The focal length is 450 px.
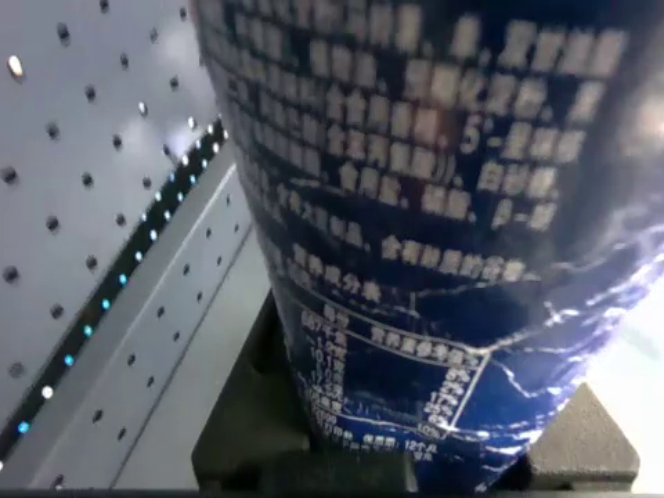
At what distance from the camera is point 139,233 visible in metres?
0.226

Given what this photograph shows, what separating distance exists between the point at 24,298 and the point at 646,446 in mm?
267

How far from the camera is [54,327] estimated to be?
18.5 centimetres

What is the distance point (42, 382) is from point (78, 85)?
117 millimetres

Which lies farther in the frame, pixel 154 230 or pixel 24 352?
pixel 154 230

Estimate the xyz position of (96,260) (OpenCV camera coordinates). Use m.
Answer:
(-0.102, 0.005, 0.202)

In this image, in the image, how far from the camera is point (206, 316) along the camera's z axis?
26.9 cm

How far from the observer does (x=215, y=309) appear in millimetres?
272

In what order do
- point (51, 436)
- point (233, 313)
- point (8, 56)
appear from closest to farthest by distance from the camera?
point (8, 56) → point (51, 436) → point (233, 313)

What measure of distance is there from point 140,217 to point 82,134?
0.166 ft

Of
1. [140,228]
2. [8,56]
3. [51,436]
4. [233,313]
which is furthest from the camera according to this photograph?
[233,313]

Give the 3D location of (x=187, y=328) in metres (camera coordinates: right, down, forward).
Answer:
(-0.079, 0.044, 0.253)

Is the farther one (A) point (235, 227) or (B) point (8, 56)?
(A) point (235, 227)

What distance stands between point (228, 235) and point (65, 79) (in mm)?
125

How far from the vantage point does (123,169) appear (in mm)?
210

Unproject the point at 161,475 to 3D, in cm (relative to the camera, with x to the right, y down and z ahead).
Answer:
(-8.1, 10.7, 21.7)

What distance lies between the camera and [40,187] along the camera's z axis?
171mm

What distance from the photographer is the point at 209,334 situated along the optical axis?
26.2 cm

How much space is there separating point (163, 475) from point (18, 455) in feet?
0.207

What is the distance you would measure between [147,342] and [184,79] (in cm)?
13.5

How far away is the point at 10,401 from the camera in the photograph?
0.562 ft

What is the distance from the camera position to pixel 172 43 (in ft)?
0.748

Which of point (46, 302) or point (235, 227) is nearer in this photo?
point (46, 302)
